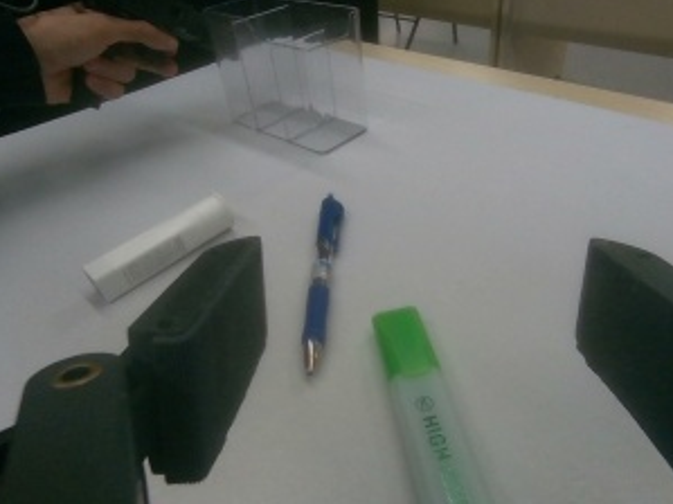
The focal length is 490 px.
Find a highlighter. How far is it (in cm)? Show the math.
Location: (428, 462)
Edge pixels: (396, 420), (450, 402)
Span in the image = √((450 − 396)² + (420 − 402)²) = 57 px
True span ≈ 2.3 cm
Depth = focal length × true span / span in the image = 490 × 2.3 / 57 = 19.8 cm
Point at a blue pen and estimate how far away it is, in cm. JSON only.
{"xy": [334, 210], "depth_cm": 32.0}
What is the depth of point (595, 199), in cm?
32.9
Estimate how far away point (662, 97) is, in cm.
202.2
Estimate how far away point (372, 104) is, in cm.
47.5
